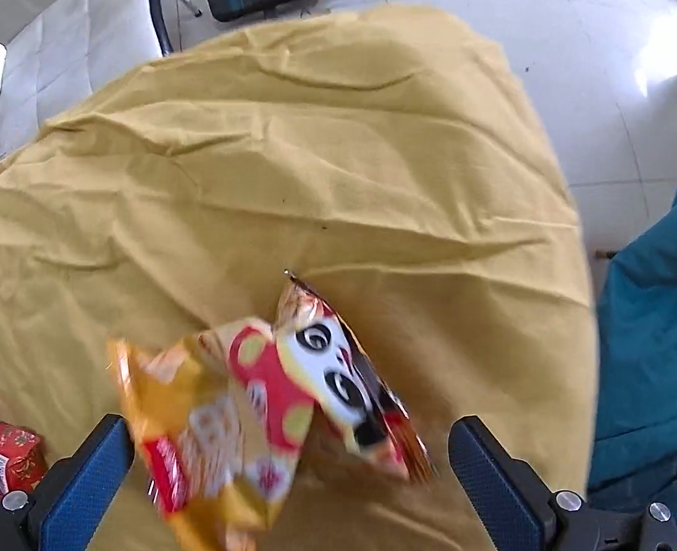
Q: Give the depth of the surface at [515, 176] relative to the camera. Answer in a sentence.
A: It's roughly 11.8 centimetres from the lens.
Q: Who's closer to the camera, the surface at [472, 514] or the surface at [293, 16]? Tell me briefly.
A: The surface at [472, 514], I think.
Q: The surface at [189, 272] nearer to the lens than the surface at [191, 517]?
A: no
